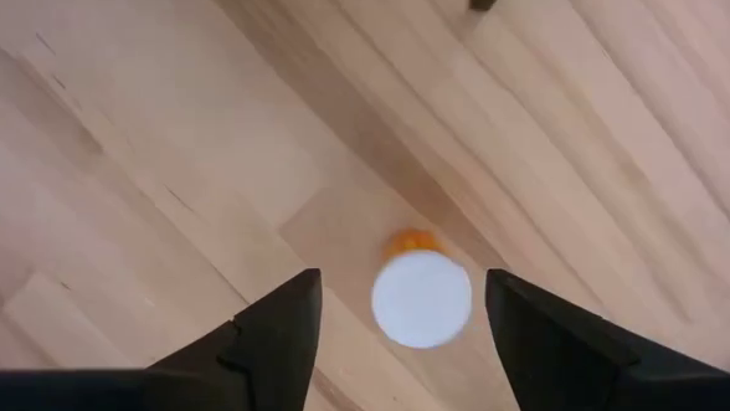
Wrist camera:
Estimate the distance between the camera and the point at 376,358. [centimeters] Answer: Approximately 25.6 cm
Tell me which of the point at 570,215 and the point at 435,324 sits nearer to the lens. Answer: The point at 435,324
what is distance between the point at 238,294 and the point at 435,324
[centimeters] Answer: Approximately 13.6 cm
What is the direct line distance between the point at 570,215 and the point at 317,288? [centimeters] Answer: Approximately 19.2 cm
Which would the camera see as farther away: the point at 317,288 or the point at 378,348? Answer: The point at 378,348
